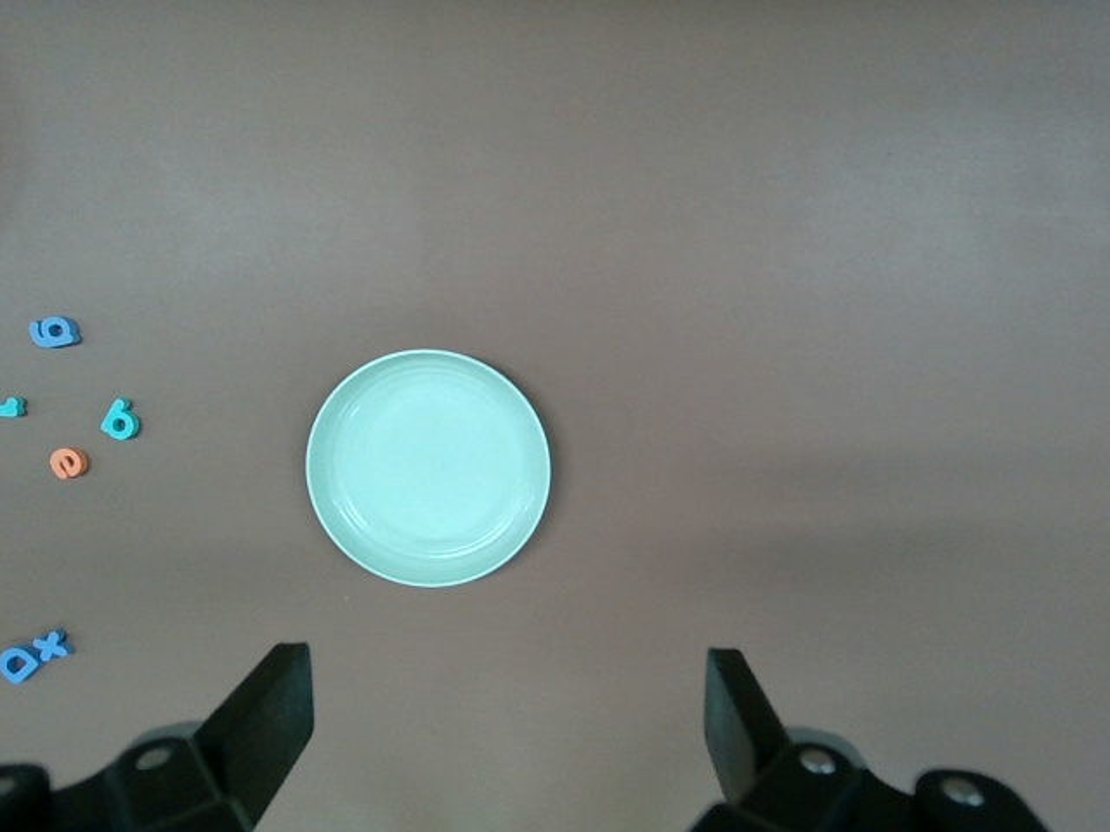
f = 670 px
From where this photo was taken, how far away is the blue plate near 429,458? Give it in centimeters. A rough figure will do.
The depth is 56 centimeters.
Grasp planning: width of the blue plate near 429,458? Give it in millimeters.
198 millimeters wide.
